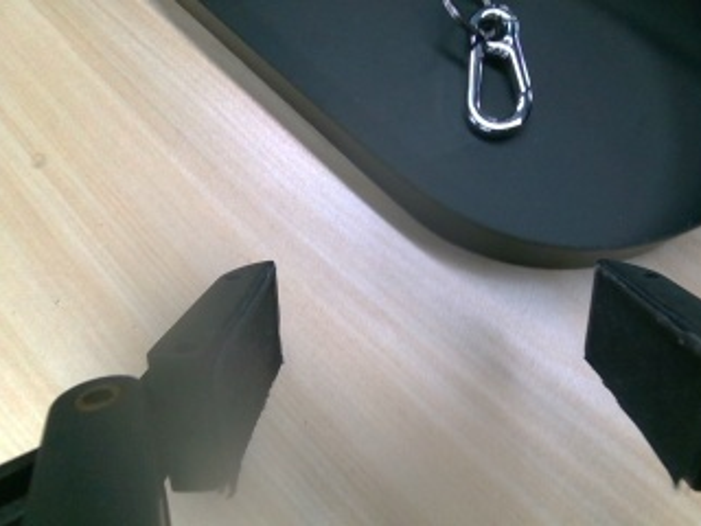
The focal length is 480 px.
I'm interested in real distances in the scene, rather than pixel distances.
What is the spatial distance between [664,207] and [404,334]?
99 millimetres

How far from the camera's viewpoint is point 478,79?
0.171 meters

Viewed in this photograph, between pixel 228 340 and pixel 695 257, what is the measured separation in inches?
6.06

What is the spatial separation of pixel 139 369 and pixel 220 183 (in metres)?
0.070

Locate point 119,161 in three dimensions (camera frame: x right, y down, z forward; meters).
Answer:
(-0.086, -0.038, 0.185)

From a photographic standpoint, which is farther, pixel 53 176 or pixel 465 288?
pixel 53 176

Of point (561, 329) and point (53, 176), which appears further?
point (53, 176)

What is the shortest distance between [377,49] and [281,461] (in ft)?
0.494

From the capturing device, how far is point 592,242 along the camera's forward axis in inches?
6.08

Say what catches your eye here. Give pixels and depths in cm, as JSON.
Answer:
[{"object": "black oval tray", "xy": [651, 165], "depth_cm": 15.7}, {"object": "key clasp", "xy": [496, 75], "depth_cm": 17.2}]

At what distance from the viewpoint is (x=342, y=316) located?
16.1 cm

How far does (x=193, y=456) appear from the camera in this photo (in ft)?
0.233

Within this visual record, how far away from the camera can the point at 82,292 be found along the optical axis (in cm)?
17.5

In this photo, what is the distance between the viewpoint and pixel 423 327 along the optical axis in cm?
15.6

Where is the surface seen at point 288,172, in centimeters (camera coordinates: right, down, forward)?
(-2.2, -3.3, 17.5)

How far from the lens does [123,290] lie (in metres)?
0.173

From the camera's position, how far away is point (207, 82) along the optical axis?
0.188 m

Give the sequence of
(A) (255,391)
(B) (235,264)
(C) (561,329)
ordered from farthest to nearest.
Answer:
(B) (235,264), (C) (561,329), (A) (255,391)
